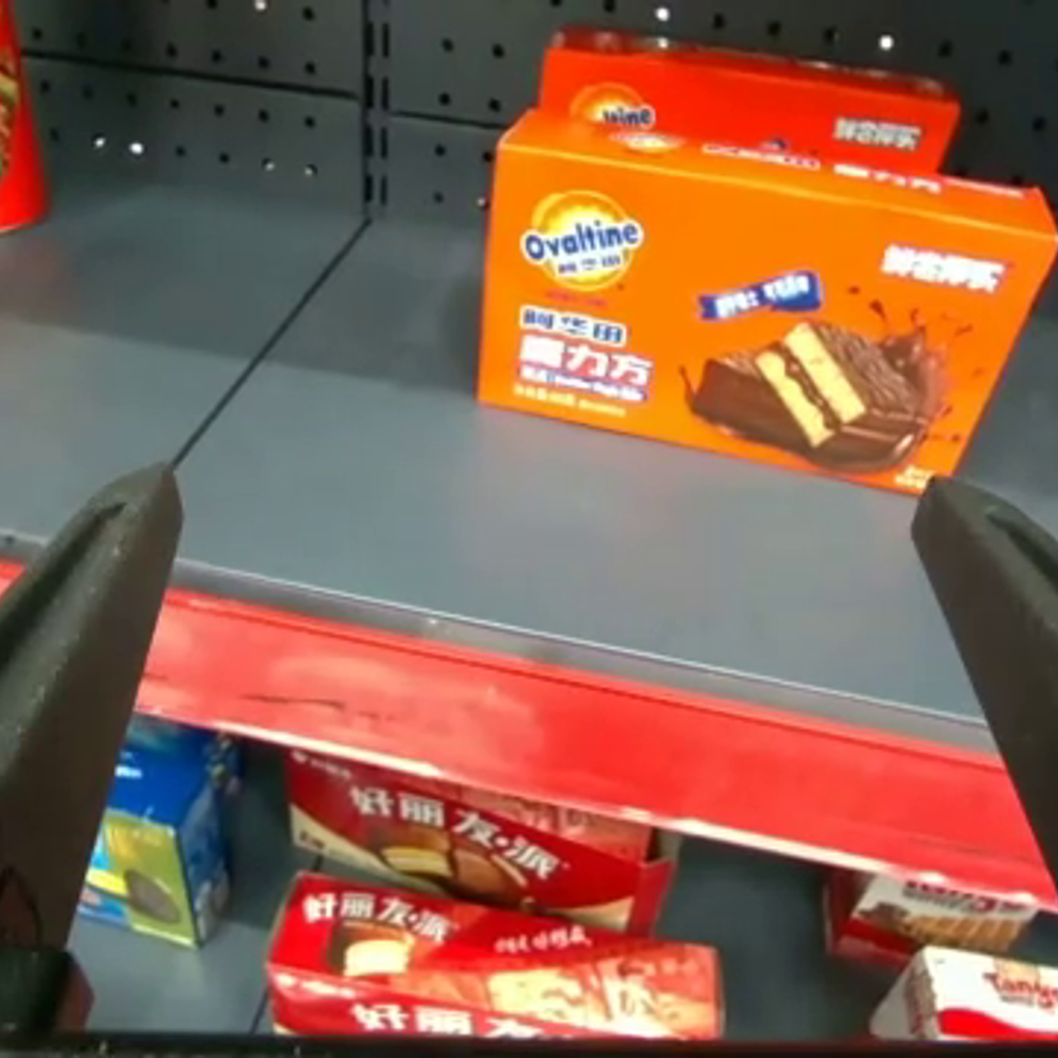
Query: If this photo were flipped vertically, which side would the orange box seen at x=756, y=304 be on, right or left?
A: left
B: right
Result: B
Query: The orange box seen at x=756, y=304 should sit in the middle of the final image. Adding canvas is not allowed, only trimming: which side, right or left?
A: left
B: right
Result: A
